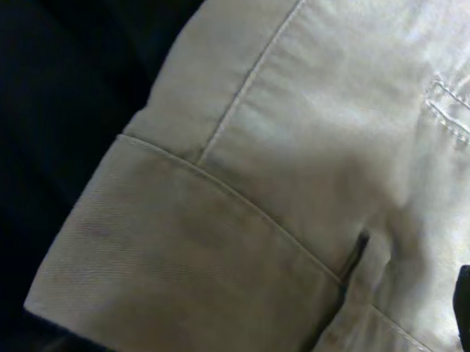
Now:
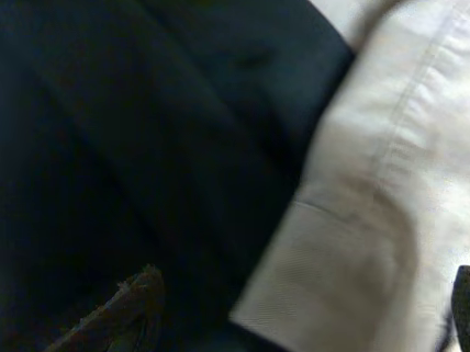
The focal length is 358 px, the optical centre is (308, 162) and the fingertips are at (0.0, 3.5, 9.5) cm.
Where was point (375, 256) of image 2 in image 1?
[226, 199]
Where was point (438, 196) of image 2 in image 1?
[329, 125]
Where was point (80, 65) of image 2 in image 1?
out of view
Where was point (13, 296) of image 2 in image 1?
out of view
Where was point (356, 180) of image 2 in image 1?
[210, 102]
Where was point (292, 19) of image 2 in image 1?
out of view
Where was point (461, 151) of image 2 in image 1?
[367, 75]
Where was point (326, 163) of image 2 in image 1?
[173, 80]
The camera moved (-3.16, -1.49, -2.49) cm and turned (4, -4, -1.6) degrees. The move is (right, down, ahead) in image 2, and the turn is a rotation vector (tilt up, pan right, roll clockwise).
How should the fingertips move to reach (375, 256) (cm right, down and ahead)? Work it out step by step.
In image 1: (226, 199)
Lens distortion: small
Corrected for the turn = (226, 199) rotated by (-4, 4, 1.6) degrees = (250, 222)
Disparity in x = 250 - 375 = -125 px
Pixels from centre = 250 - 308 = -58 px
Depth = (focal length × move right - pixels from centre × move ahead) / disparity = (358 × (-3.16) - (-58) × (-2.49)) / (-125) = (-1131.28 - 144.42) / (-125) = -1275.7 / (-125) = 10.2 cm
Right of the camera = (x - centre x) × depth / focal length = (375 - 308) × 10.2 / 358 = 1.9 cm
Down from the camera = (y - centre y) × depth / focal length = (256 - 162) × 10.2 / 358 = 2.7 cm
Offset = (right, down, depth) - fingertips = (1.9, 2.7, 10.2) - (0.0, 3.5, 9.5) = (1.9, -0.8, 0.7) cm
Is that point where the fingertips would close? maybe
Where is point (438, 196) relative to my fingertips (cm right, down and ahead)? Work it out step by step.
In image 1: (329, 125)
Lens distortion: small
Corrected for the turn = (329, 125) rotated by (-4, 4, 1.6) degrees = (355, 151)
Disparity in x = 355 - 438 = -83 px
Pixels from centre = 355 - 308 = 47 px
Depth = (focal length × move right - pixels from centre × move ahead) / disparity = (358 × (-3.16) - 47 × (-2.49)) / (-83) = (-1131.28 - (-117.03)) / (-83) = -1014.25 / (-83) = 12.2 cm
Right of the camera = (x - centre x) × depth / focal length = (438 - 308) × 12.2 / 358 = 4.4 cm
Down from the camera = (y - centre y) × depth / focal length = (196 - 162) × 12.2 / 358 = 1.2 cm
Offset = (right, down, depth) - fingertips = (4.4, 1.2, 12.2) - (0.0, 3.5, 9.5) = (4.4, -2.3, 2.7) cm
Is that point where the fingertips would close? no
